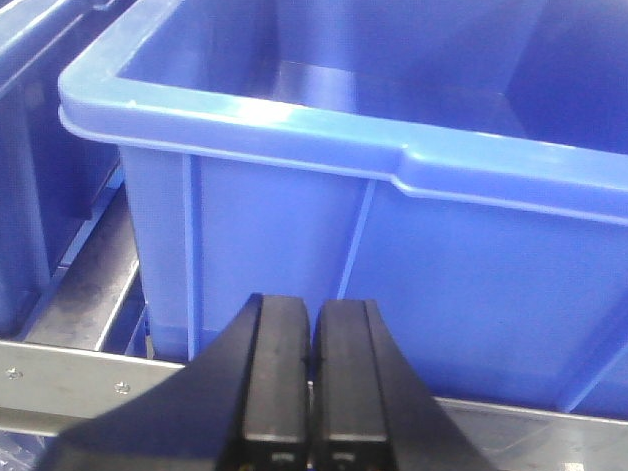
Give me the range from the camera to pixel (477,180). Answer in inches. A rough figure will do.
6 in.

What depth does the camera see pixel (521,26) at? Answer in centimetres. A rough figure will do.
56 cm.

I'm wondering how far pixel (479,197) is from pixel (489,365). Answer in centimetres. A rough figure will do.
12 cm.

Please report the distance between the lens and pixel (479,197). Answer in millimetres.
166 mm.

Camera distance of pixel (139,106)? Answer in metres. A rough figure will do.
0.15 m.

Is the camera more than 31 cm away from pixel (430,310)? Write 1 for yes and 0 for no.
0

